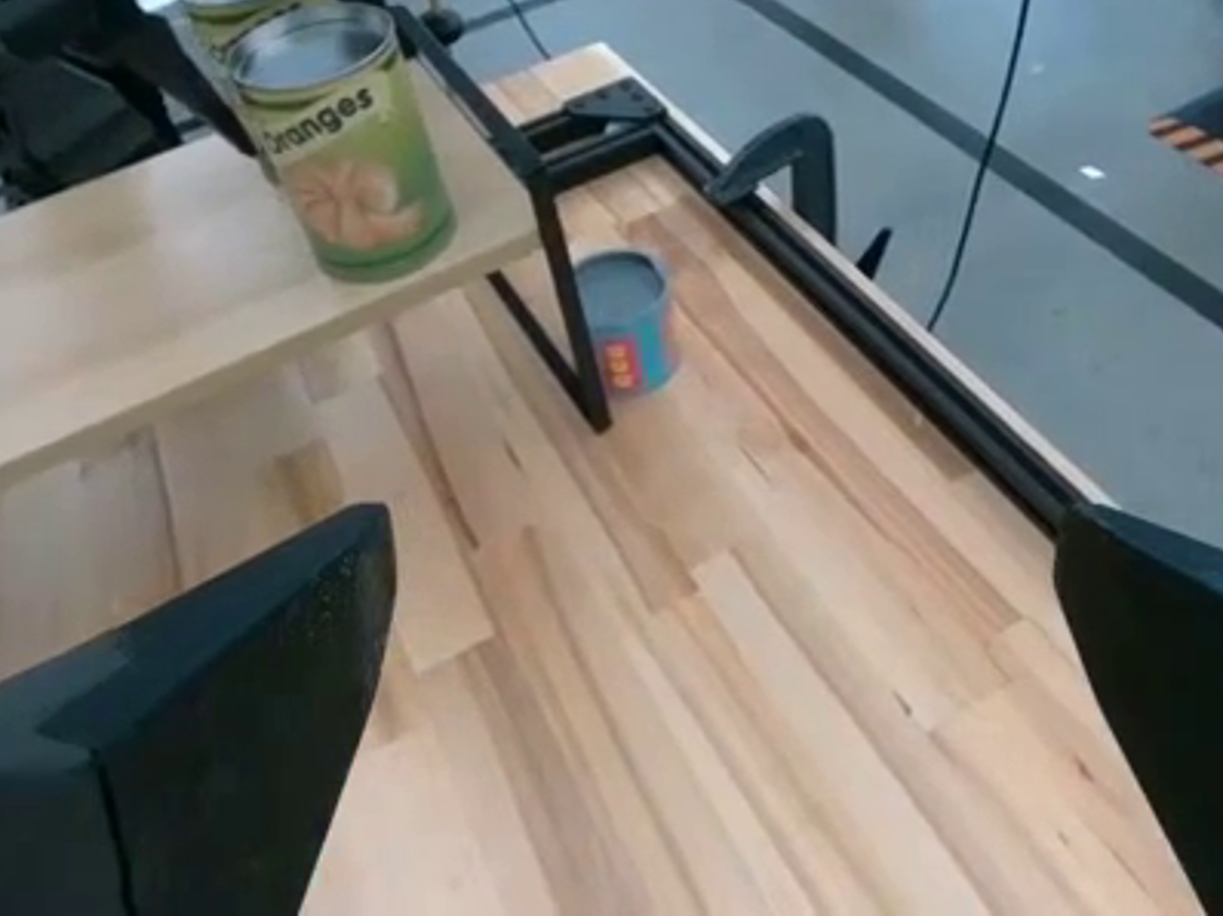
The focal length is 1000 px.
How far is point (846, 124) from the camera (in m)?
2.27
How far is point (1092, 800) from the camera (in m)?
0.40
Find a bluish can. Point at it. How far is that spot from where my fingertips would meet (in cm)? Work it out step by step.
Where the fingertips would meet: at (743, 542), depth ≈ 10.9 cm
Bluish can: at (625, 275), depth ≈ 56.7 cm
Ahead = object depth - fingertip depth = 56.7 - 10.9 = 45.8 cm
Right of the fingertips ≈ -2.2 cm
Down from the fingertips ≈ -7.3 cm
Distance = √(ahead² + right² + down²) = √(45.8² + (-2.2)² + (-7.3)²) = 46.4 cm
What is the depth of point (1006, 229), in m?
1.97
